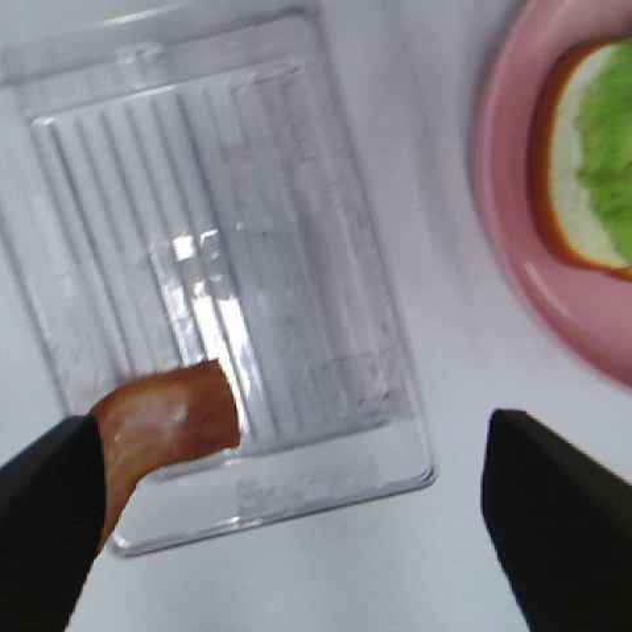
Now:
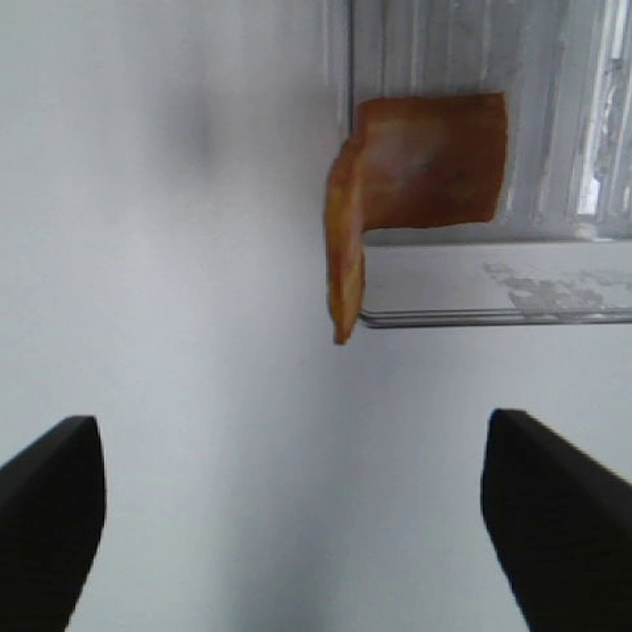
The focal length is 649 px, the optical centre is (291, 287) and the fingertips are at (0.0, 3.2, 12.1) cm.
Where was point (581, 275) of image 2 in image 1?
[302, 475]
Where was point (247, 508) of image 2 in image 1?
out of view
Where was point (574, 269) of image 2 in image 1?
[301, 471]
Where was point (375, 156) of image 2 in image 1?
[140, 420]
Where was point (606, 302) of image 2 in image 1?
[304, 499]
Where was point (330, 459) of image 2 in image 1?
out of view
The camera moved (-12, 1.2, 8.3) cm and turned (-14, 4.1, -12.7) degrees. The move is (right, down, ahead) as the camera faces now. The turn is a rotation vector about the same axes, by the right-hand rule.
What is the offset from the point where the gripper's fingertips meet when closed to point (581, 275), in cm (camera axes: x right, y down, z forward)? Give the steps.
In image 1: (302, 475)
Lens distortion: small
With the camera's turn undone = (302, 475) rotated by (14, -4.1, 12.7) degrees = (233, 306)
Disparity in x = 233 − 581 = -348 px
Pixels from centre = 233 − 291 = -58 px
Depth = (focal length × move right − pixels from centre × move ahead) / disparity = (649 × (-12) − (-58) × 8.3) / (-348) = (-7788 − (-481.4)) / (-348) = -7306.6 / (-348) = 21.0 cm
Right of the camera = (x − centre x) × depth / focal length = (581 − 291) × 21.0 / 649 = 9.4 cm
Down from the camera = (y − centre y) × depth / focal length = (275 − 287) × 21.0 / 649 = -0.4 cm
Offset = (right, down, depth) − fingertips = (9.4, -0.4, 21.0) − (0.0, 3.2, 12.1) = (9.4, -3.6, 8.9) cm
Between the fingers? no
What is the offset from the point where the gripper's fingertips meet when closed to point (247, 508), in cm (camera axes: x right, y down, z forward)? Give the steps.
In image 1: out of view, so can't triangulate
Estimated depth ≈ 27.4 cm
Right of the camera = (x − centre x) × depth / focal length = (247 − 291) × 27.4 / 649 = -1.9 cm
Down from the camera = (y − centre y) × depth / focal length = (508 − 287) × 27.4 / 649 = 9.3 cm
Offset = (right, down, depth) − fingertips = (-1.9, 9.3, 27.4) − (0.0, 3.2, 12.1) = (-1.9, 6.1, 15.3) cm
Between the fingers? no
